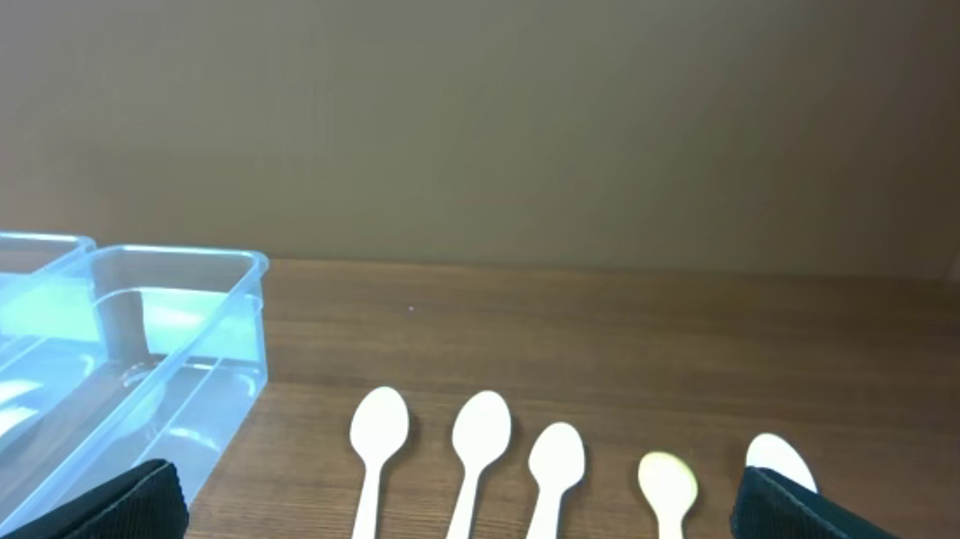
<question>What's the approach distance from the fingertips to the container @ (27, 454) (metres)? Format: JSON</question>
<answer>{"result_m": 0.203}</answer>
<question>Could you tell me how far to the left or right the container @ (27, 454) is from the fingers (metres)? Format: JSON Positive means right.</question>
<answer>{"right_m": -0.273}</answer>
